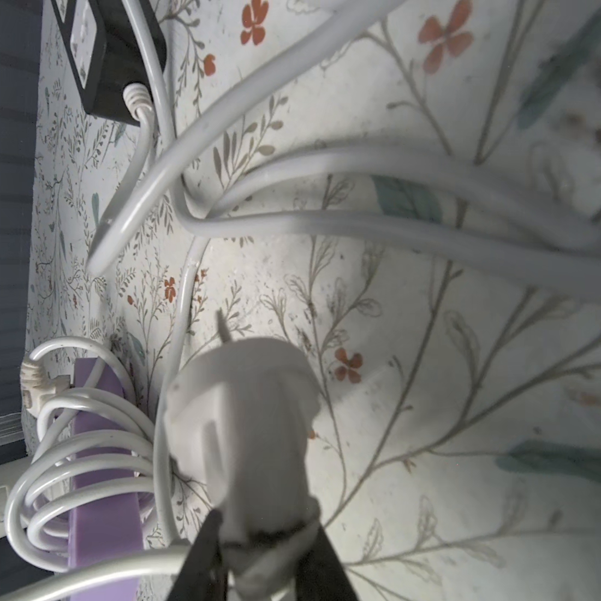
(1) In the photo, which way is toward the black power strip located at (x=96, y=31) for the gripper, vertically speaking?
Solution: up
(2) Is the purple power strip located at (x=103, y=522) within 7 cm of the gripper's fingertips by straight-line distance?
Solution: no
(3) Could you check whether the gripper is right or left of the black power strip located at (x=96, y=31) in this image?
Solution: right
